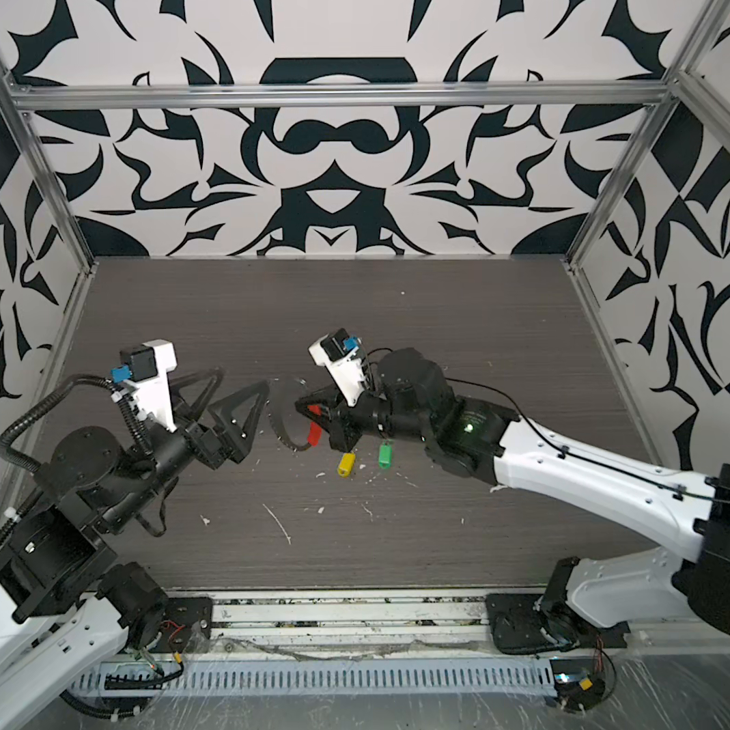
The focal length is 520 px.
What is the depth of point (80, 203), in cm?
114.7
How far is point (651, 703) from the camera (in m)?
0.693
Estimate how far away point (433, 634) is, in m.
0.744
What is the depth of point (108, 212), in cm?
113.8
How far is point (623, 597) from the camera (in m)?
0.560
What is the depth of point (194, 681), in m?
0.709
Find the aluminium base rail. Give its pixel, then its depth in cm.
(252, 626), 76.3 cm
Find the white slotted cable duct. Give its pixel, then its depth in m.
(509, 675), 0.716 m
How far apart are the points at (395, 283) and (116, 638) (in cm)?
88.8
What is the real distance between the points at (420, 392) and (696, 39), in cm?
81.4
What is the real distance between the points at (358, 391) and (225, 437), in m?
0.206
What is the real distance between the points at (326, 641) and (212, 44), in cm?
97.0
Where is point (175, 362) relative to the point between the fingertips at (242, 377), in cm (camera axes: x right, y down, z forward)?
-5.8, -2.5, -7.9
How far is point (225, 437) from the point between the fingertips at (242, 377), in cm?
10.5
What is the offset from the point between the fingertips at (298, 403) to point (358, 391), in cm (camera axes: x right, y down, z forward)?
7.9, -2.9, -7.2
